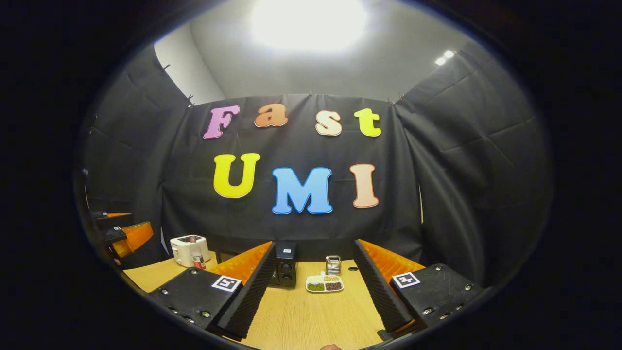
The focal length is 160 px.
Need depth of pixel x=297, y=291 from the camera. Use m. approx. 0.466 m
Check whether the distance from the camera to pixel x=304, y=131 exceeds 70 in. nope
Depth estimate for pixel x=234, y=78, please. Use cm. approx. 164.2 cm
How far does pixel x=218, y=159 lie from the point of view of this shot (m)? approx. 0.857 m
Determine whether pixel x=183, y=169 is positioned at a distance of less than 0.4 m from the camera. nope
